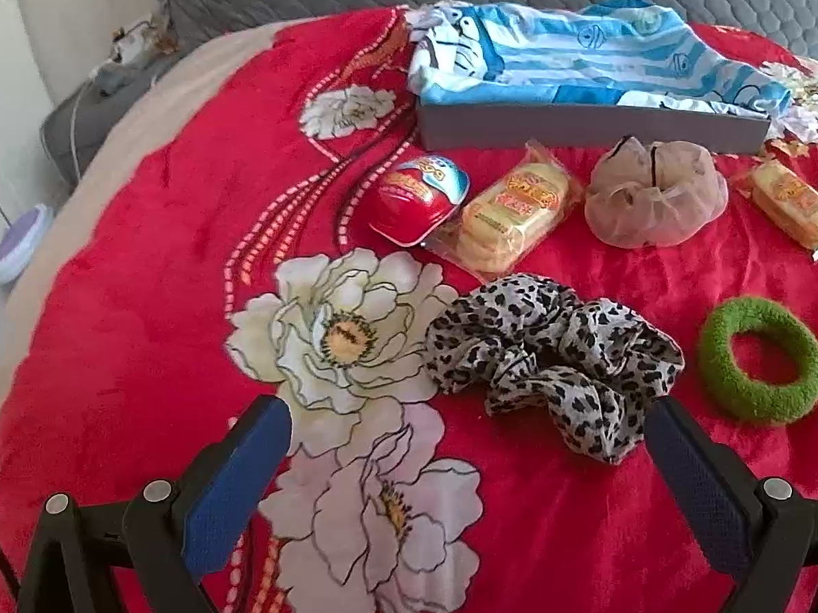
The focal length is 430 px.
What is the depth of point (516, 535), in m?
0.144
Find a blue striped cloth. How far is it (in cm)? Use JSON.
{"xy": [587, 59], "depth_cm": 40.5}
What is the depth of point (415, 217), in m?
0.228
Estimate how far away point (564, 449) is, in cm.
16.5
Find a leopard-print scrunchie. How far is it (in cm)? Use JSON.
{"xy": [549, 361], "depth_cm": 18.0}
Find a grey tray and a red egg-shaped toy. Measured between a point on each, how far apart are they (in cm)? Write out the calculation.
Grey tray: pixel (587, 128), depth ≈ 29.5 cm
Red egg-shaped toy: pixel (415, 203), depth ≈ 22.8 cm
Difference across the image ≈ 13.7 cm
Depth difference = 29.5 − 22.8 = 6.7 cm
Total distance = √(difference across the image² + depth difference²) = √(13.7² + 6.7²) = 15.3 cm
